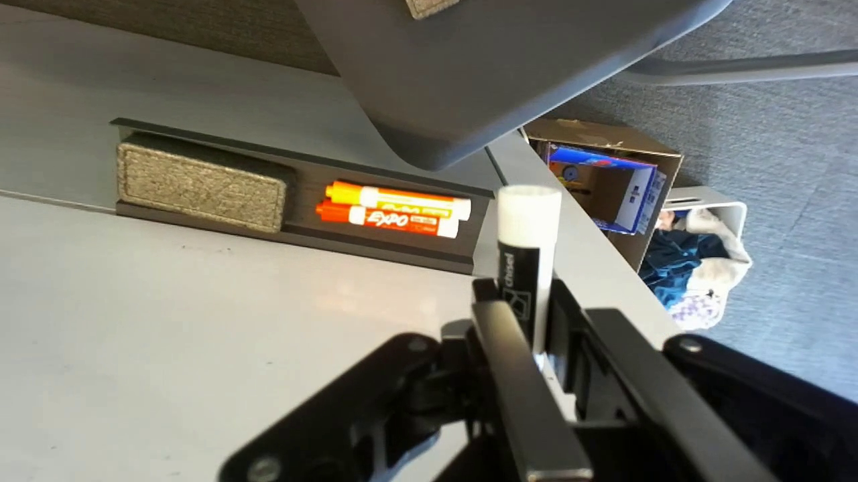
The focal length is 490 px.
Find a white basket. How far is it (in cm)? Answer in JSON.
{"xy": [710, 193], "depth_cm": 138.9}
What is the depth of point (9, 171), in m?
0.436
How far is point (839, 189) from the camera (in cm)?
147.1
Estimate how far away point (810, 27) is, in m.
1.256
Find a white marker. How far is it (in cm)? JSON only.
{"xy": [525, 262], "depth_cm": 14.5}
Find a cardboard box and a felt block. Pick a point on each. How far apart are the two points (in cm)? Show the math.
Cardboard box: at (593, 131), depth ≈ 121.8 cm
Felt block: at (201, 183), depth ≈ 38.9 cm
Offset across the image ≈ 62.6 cm
Depth offset = 121.8 - 38.9 = 82.9 cm
Straight-line distance = √(offset across the image² + depth offset²) = √(62.6² + 82.9²) = 103.9 cm
